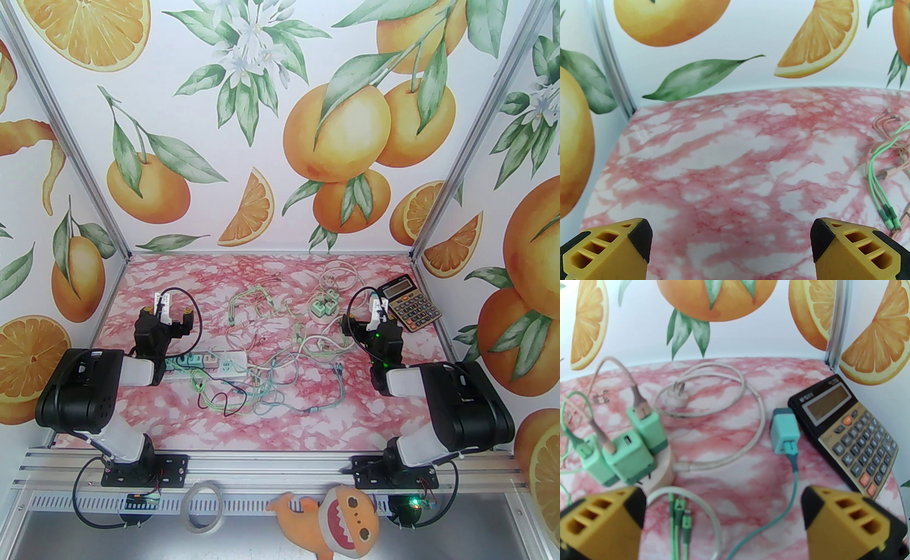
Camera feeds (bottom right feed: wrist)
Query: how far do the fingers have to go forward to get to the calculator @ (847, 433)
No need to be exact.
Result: 11 cm.
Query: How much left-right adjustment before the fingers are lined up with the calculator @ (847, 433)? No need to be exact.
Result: 16 cm right.
